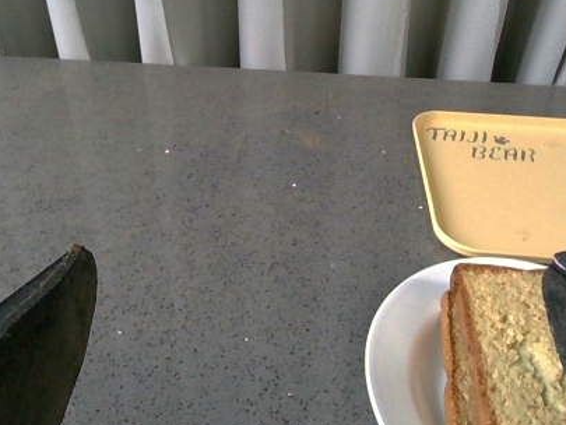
How far ahead along the tool axis is the plate near (403, 350) from the TCP?

15.4 centimetres

alignment move for the plate near (403, 350)?

right by 7.5 centimetres / down by 20.7 centimetres

